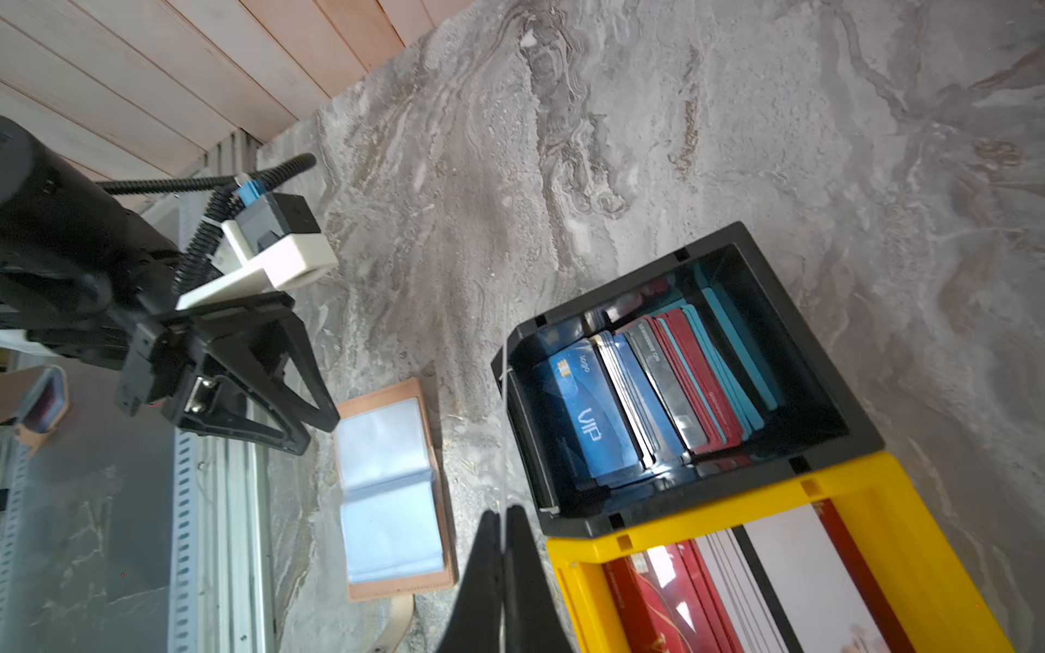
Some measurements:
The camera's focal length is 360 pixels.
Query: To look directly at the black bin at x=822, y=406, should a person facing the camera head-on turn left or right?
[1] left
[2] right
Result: [1]
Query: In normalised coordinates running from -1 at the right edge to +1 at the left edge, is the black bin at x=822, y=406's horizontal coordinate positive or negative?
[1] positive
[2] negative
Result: [2]
